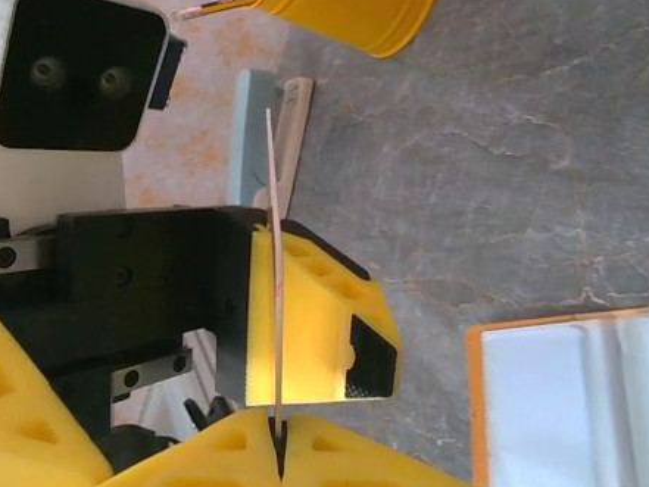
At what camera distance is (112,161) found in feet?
0.554

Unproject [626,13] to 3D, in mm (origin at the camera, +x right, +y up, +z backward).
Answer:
(143, 109, -277)

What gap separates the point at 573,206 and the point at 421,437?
16.0 centimetres

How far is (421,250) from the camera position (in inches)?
14.73

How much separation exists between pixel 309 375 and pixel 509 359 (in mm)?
156

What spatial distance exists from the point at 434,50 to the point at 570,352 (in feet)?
0.740

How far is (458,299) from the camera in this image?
1.119 ft

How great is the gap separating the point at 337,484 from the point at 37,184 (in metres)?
0.127

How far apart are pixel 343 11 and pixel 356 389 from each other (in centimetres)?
30.8

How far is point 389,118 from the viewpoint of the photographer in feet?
1.405

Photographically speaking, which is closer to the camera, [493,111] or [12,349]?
[12,349]

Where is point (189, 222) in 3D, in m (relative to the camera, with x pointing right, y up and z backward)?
(-0.044, 0.007, -0.182)

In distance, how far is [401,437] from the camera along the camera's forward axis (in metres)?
0.363

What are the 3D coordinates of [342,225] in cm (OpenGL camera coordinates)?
(1.3, 1.4, -46.1)

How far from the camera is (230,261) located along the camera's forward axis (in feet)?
0.604

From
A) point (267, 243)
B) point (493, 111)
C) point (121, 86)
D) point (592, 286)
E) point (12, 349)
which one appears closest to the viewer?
point (12, 349)

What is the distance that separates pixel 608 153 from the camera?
274 mm

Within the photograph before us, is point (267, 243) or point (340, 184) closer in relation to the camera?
point (267, 243)

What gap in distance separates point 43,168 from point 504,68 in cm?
27.2

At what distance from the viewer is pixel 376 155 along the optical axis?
43.6 cm

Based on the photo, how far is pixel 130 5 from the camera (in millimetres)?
140

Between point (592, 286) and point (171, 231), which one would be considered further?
point (592, 286)

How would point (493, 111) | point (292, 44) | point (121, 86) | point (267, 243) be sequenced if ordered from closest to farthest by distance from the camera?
point (121, 86) → point (267, 243) → point (493, 111) → point (292, 44)
